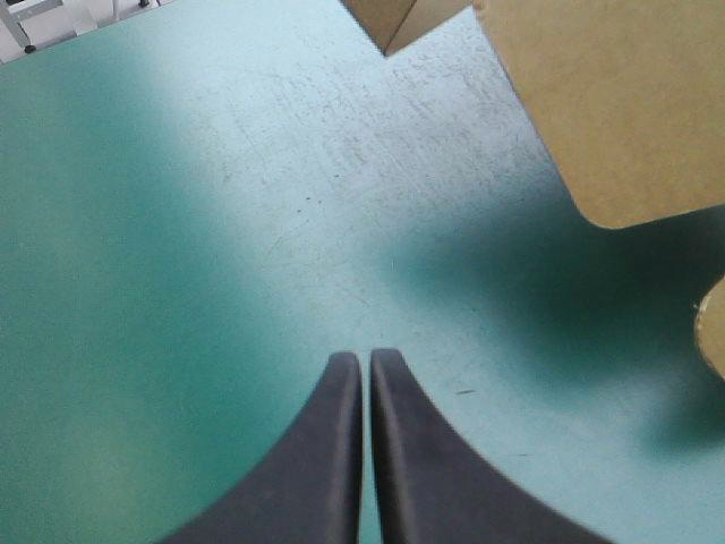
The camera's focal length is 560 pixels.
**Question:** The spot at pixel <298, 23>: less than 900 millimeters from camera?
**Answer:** Yes.

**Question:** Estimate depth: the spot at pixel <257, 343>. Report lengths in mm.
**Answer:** 343 millimeters.

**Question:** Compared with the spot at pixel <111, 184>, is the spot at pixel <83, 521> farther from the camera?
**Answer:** No.

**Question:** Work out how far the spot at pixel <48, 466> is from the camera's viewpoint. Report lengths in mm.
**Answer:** 315 millimeters.

